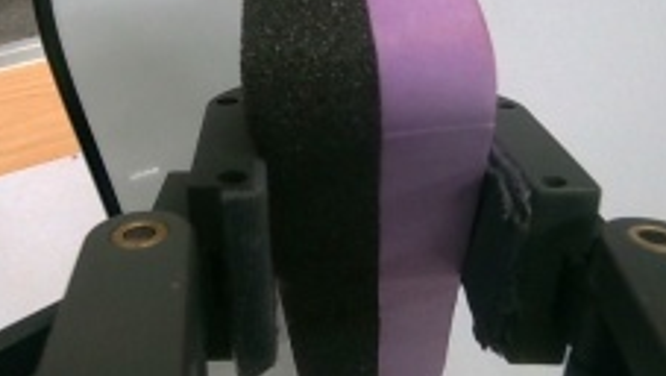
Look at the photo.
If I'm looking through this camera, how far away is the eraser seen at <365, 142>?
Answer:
90 mm from the camera.
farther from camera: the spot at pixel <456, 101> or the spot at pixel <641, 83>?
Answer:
The spot at pixel <641, 83>, it's more distant.
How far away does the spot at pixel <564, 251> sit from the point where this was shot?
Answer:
The spot at pixel <564, 251> sits about 87 mm away.
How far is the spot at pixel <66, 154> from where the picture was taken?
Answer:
Roughly 387 mm from the viewpoint.
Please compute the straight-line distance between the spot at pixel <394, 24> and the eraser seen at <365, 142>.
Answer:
That's roughly 16 mm.
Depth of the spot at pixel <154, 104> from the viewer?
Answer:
Depth: 142 mm.
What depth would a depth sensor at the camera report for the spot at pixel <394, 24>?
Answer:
Depth: 87 mm.
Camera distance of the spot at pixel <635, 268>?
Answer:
Approximately 75 mm.
